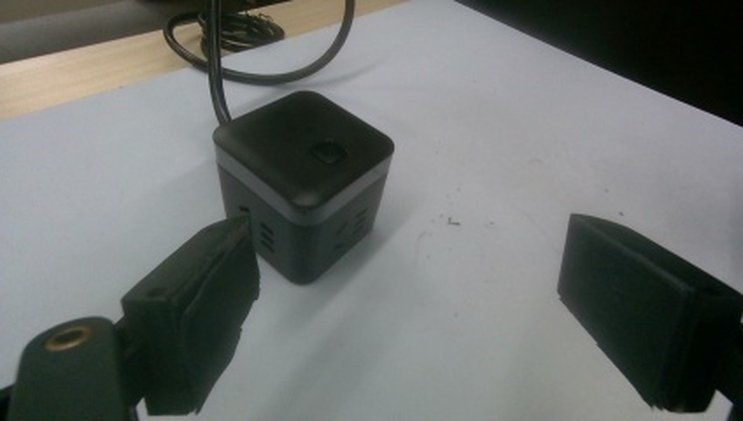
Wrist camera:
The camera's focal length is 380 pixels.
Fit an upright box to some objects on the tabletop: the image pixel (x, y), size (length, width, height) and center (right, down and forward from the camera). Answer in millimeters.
1. black cube power strip: [309, 174]; [58, 57, 58]; [-31, -8, 178] mm

